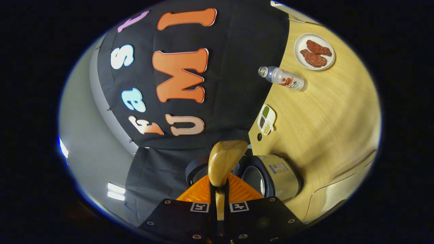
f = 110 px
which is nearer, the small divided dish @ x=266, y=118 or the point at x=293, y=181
point at x=293, y=181

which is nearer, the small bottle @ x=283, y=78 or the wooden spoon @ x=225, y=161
wooden spoon

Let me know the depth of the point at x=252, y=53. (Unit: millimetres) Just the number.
409

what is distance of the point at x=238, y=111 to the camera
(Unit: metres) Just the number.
0.74

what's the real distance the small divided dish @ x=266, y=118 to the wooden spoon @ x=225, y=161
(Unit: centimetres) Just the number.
57

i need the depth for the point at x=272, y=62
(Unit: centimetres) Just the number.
43

